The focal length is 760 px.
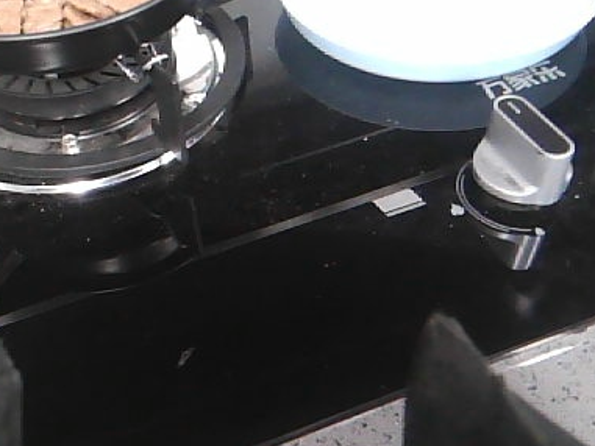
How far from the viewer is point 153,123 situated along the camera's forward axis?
36.8 centimetres

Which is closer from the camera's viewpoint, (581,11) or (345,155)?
(345,155)

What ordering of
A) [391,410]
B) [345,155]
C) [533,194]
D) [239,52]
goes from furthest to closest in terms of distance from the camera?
[239,52], [345,155], [533,194], [391,410]

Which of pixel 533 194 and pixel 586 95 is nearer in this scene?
pixel 533 194

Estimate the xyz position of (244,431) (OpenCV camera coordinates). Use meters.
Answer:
(-0.020, 0.077, 0.282)

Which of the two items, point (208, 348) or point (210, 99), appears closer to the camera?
point (208, 348)

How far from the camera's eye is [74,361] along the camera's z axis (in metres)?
0.301

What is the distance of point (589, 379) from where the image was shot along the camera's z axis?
0.298 meters

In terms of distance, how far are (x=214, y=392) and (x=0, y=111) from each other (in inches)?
7.37

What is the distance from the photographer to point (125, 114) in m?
0.380

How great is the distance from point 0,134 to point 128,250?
0.099 metres

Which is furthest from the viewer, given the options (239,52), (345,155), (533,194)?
(239,52)

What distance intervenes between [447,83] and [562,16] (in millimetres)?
77

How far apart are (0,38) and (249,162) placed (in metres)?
0.131

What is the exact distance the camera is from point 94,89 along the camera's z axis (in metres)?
0.364

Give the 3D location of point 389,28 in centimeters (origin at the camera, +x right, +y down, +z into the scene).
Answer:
(5.1, -10.9, 43.9)

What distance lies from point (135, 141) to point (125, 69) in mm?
42

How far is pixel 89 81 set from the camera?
371mm

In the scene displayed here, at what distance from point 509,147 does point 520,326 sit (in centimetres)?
8.0

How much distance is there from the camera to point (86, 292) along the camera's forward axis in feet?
1.064

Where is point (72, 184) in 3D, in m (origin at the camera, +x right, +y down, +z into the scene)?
(-0.108, -0.018, 0.360)

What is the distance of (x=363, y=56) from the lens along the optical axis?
1.330 feet

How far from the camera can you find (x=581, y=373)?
11.82 inches
